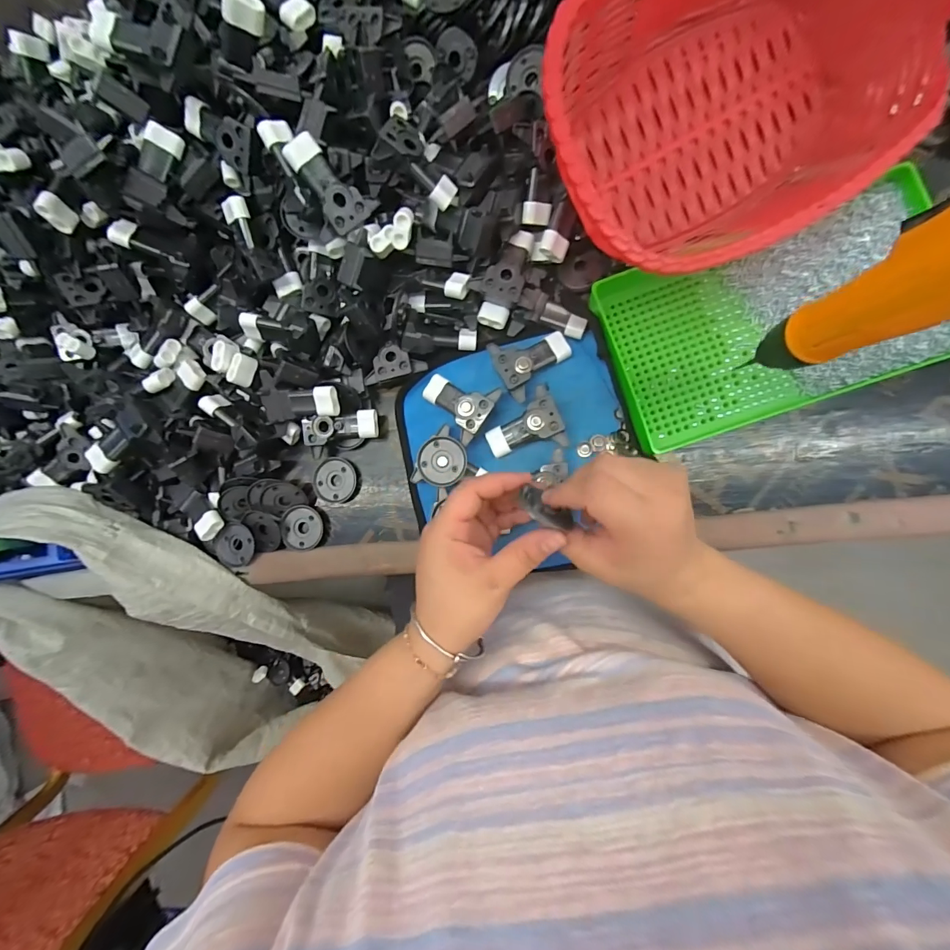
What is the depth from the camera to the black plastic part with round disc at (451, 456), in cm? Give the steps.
Opposite edges: (444, 426), (483, 474)
Real size parallel to the image plane ≈ 5.5 cm
Size in pixels = √((483 - 444)² + (474 - 426)²) = 62 px
Focal length ≈ 400 px
Distance from the camera = focal length × real size / size in pixels = 400 × 5.5 / 62 = 35.5 cm
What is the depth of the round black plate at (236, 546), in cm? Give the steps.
Opposite edges: (233, 523), (233, 569)
Real size parallel to the image plane ≈ 4.4 cm
Size in pixels = 569 - 523 = 46 px
Distance from the camera = focal length × real size / size in pixels = 400 × 4.4 / 46 = 38.3 cm
